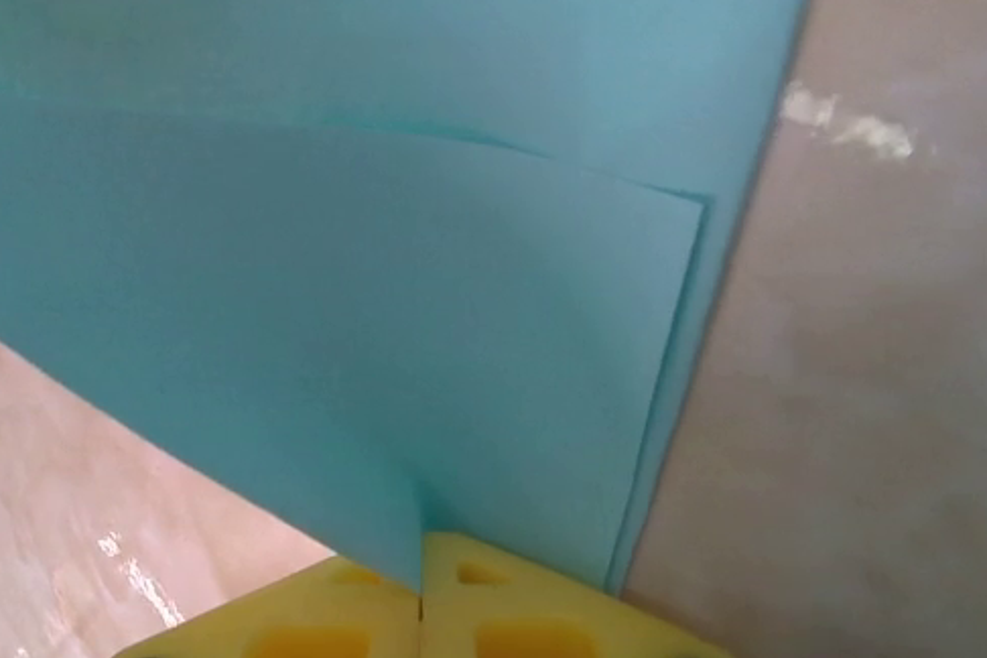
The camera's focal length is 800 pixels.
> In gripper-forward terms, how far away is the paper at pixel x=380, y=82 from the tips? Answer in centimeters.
2.2cm.
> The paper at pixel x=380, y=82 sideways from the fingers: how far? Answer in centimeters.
Left: 0.5cm.
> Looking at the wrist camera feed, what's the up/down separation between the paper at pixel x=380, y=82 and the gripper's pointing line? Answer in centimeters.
Up: 5.3cm.
